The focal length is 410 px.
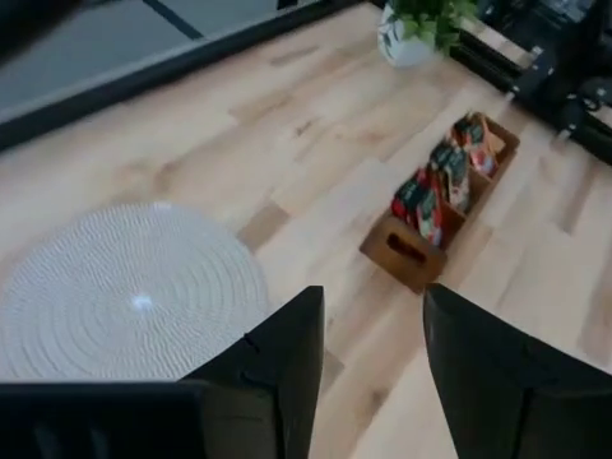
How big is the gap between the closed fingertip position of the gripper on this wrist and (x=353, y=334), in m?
0.276

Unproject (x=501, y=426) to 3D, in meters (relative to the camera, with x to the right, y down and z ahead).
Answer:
(0.032, 0.032, 0.064)

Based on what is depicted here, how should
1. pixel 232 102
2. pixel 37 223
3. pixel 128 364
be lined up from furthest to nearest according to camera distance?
pixel 232 102, pixel 37 223, pixel 128 364

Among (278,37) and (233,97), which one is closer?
(233,97)

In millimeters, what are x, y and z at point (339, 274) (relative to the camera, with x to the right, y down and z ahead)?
(34, 44, 405)

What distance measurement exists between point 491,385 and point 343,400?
29.5 centimetres

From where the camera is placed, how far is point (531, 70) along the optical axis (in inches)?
25.93

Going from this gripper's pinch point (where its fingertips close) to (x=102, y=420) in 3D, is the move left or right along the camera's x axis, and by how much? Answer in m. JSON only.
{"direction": "left", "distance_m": 0.036}

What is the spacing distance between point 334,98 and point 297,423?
0.528 metres

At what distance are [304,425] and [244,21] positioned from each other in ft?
2.024

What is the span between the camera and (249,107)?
0.506 metres

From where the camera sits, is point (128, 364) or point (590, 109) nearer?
point (128, 364)

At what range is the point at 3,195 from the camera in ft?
1.227

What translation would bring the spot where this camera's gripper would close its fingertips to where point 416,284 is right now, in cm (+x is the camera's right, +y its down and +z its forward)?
(9.2, 3.5, 29.7)

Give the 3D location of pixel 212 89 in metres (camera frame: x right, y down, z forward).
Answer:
(-0.112, -0.168, 0.509)

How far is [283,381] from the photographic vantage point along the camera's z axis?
6.2 cm

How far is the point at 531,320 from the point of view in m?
0.423

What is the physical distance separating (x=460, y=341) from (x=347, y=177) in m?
0.411

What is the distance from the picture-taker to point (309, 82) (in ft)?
1.851

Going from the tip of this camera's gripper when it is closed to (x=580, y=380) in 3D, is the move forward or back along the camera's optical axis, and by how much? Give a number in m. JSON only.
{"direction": "back", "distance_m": 0.052}

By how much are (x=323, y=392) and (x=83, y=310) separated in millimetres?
197

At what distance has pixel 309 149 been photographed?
492 millimetres

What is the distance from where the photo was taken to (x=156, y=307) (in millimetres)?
341

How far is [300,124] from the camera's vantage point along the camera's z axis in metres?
0.512

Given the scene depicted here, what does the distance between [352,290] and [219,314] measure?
12.6cm

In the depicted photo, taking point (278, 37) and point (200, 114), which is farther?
point (278, 37)

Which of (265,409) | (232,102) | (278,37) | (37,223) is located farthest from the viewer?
(278,37)
